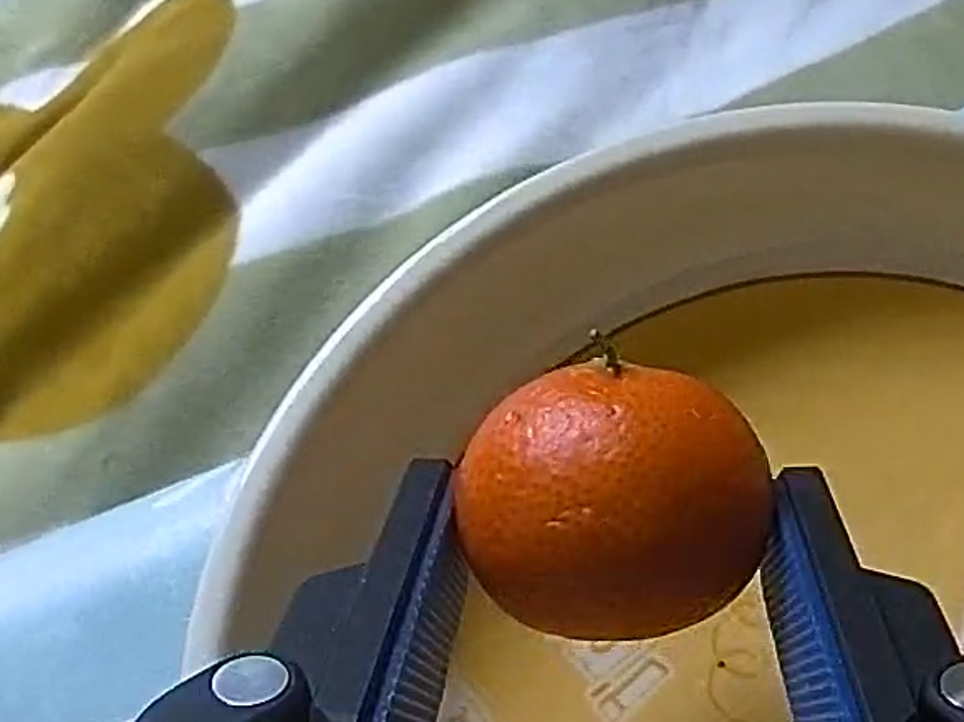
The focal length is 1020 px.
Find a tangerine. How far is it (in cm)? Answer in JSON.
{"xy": [610, 492], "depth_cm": 10.1}
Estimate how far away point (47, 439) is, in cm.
35.3
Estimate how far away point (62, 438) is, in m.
0.353
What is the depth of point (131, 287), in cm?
39.2
